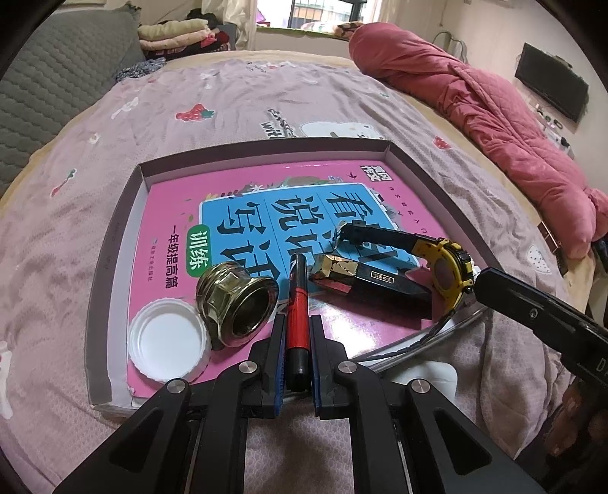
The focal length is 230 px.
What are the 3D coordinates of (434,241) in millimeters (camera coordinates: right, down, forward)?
(98, -14, 151)

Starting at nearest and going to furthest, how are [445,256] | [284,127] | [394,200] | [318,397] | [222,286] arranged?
1. [318,397]
2. [222,286]
3. [445,256]
4. [394,200]
5. [284,127]

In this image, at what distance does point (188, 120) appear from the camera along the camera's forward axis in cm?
31.3

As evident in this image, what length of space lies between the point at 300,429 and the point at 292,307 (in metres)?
0.076

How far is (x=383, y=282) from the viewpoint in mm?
138

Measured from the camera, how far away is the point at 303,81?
1.546 feet

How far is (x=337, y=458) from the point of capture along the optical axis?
0.340ft

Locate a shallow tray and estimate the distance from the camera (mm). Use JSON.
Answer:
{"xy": [266, 146], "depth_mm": 228}

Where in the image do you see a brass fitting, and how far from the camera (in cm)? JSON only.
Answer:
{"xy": [235, 307], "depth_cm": 10.8}

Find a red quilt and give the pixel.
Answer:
(475, 103)

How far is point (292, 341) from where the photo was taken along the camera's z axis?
105 millimetres

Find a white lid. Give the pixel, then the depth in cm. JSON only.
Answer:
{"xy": [165, 347], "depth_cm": 11.2}

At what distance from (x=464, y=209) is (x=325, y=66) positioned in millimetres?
831

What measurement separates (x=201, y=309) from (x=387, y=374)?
0.120m

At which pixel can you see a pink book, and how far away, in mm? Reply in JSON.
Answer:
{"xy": [170, 213], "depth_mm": 187}

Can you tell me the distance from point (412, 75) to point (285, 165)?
882 millimetres

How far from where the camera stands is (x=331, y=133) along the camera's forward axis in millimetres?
328

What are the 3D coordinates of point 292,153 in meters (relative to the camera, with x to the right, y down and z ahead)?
(-0.008, -0.119, 0.242)

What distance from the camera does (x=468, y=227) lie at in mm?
180

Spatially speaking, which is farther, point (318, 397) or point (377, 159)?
point (377, 159)

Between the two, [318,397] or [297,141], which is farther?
[297,141]

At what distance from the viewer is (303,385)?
0.305 feet
